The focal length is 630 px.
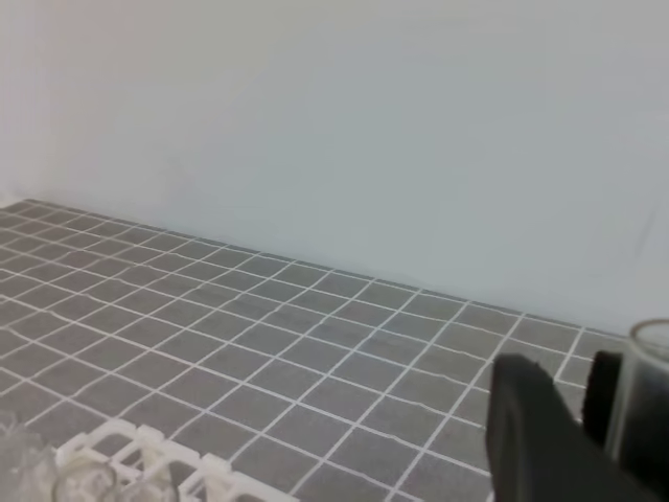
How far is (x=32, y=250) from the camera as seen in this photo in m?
0.709

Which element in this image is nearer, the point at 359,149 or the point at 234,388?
the point at 234,388

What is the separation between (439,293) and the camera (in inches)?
23.18

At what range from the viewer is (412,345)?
49.9cm

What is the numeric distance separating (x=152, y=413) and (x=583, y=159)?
14.30 inches

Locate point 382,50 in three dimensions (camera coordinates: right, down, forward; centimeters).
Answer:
(4.9, -18.2, 53.2)

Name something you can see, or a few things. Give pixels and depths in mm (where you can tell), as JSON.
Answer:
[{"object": "upright clear test tube", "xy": [650, 387]}, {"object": "plain white wall", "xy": [366, 126], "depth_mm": 567}]

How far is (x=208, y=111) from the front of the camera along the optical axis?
0.656 metres

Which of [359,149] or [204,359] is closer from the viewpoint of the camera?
[204,359]

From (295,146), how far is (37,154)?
41.5cm

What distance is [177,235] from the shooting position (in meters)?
0.737

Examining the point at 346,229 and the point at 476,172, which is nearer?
the point at 476,172

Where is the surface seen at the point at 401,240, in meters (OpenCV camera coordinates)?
(0.073, -0.027, 0.593)

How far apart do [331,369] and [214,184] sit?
304 mm

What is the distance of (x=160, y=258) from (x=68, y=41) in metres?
0.278

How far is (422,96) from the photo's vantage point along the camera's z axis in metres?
0.529

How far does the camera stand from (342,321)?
535mm

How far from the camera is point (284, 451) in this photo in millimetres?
387
